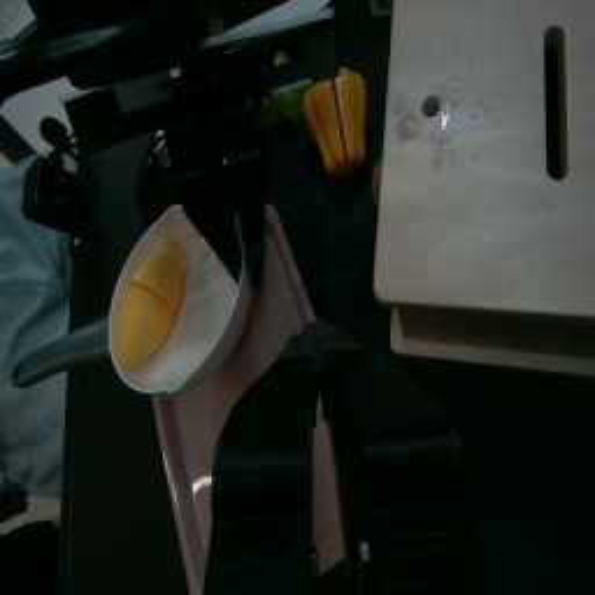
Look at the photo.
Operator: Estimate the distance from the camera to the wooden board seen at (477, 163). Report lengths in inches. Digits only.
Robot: 6.4
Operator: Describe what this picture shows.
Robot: A dark gripper reaches over a black table holding a white pan with a toy corn cob in it, a pink tray, an orange toy pepper and a pale wooden box with a slot.
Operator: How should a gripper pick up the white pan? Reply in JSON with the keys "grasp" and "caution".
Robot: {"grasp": "Hold it firmly by the handle", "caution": "Keep it level so that nothing inside falls out"}
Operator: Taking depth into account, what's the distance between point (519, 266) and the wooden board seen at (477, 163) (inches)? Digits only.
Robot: 1.5
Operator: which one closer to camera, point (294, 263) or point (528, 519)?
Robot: point (528, 519)
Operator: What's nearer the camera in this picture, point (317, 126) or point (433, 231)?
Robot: point (433, 231)
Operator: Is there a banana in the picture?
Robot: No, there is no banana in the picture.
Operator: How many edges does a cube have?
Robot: A cube has twelve edges.
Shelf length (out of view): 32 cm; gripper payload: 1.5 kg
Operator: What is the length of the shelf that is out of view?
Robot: 32 cm
